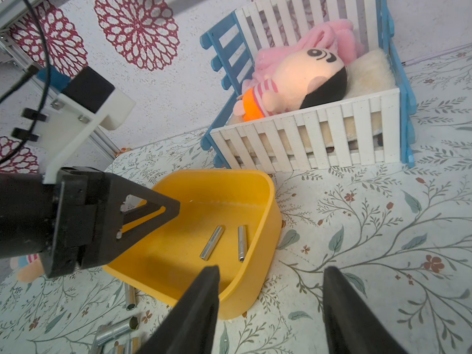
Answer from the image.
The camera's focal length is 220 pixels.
how far is the hand from the plush doll at pixel (307, 81) at the finger tips
Answer in mm. It's 260 mm.
Straight-line distance, gripper fingertips to the toy crib at pixel (251, 146)? Answer in mm. The toy crib at pixel (251, 146) is 270 mm away.
